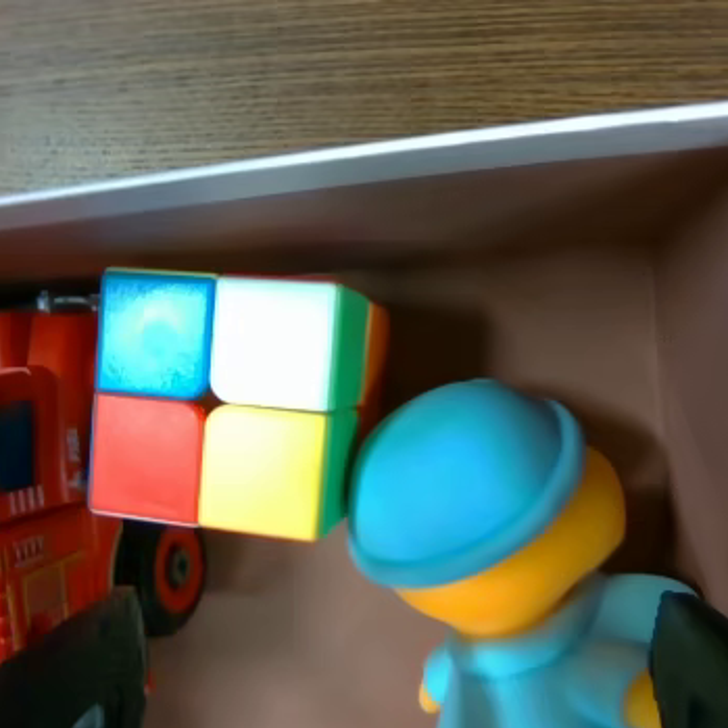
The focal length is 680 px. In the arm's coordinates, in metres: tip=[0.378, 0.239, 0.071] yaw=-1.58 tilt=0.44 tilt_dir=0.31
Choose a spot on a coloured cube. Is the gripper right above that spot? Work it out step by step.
Coloured cube: pixel (278, 449)
Going straight down, the gripper lands at: (426, 564)
Gap right in the picture ≈ -0.028 m
Gap up in the picture ≈ 0.020 m
Picture right, in the arm's axes = (cos(yaw), sin(yaw)) = (cos(-1.58), sin(-1.58)) = (-0.009, -1.000)
Picture up, in the arm's axes = (-sin(yaw), cos(yaw)) = (1.000, -0.009)
Move = gap right * picture right + gap up * picture up = -0.028 * (-0.009, -1.000) + 0.020 * (1.000, -0.009) = (0.020, 0.028) m
New position = tip + move = (0.378, 0.239) + (0.020, 0.028) = (0.398, 0.267) m
Length of the move = sqrt(0.020^2 + 0.028^2) = 0.034 m
Lined up (within 0.02 m)? 0.034 >= 0.02, so no
